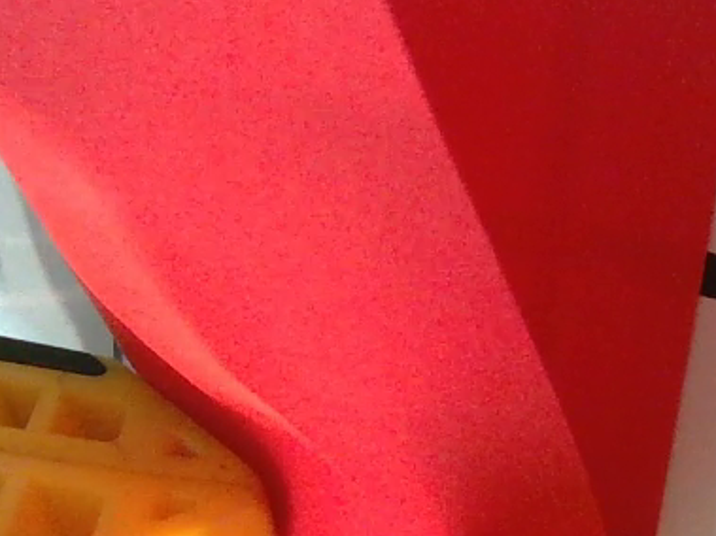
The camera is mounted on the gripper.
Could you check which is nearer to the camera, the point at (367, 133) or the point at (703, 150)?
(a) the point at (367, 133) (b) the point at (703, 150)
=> b
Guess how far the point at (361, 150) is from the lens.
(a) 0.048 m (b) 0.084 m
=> b
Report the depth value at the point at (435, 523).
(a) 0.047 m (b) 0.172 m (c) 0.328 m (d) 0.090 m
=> d
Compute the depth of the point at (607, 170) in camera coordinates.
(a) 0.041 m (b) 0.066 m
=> b
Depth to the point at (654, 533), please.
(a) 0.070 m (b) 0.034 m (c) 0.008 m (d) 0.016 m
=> a
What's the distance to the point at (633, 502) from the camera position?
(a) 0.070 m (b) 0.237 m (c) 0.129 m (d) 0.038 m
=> a
